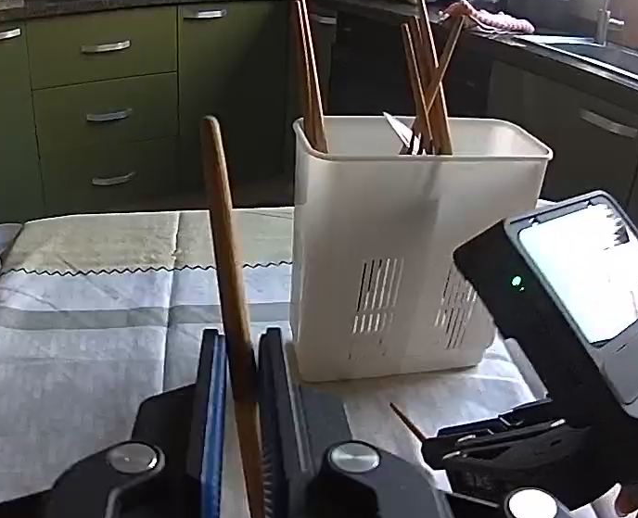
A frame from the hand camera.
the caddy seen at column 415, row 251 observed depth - 12.6 inches.
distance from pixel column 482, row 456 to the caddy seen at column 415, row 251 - 5.3 inches.
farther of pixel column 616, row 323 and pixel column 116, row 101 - Pixel column 116, row 101.
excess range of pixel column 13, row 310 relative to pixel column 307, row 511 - 12.3 inches.
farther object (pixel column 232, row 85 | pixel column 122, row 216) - Pixel column 232, row 85.
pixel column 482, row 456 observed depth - 8.4 inches.
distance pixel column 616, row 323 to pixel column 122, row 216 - 18.2 inches.
